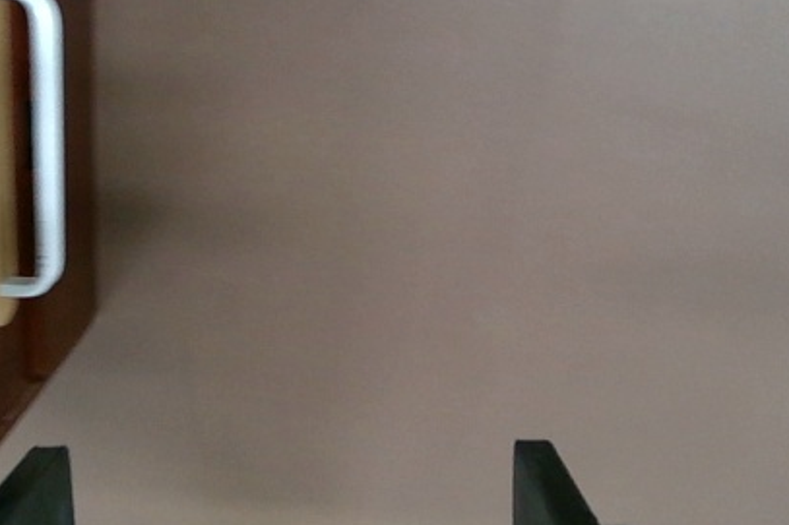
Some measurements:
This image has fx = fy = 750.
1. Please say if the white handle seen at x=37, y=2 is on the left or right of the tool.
Left
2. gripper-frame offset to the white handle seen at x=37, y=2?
Left by 13.9 centimetres, up by 10.4 centimetres, forward by 23.1 centimetres
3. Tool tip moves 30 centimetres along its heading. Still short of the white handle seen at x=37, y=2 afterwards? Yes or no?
No
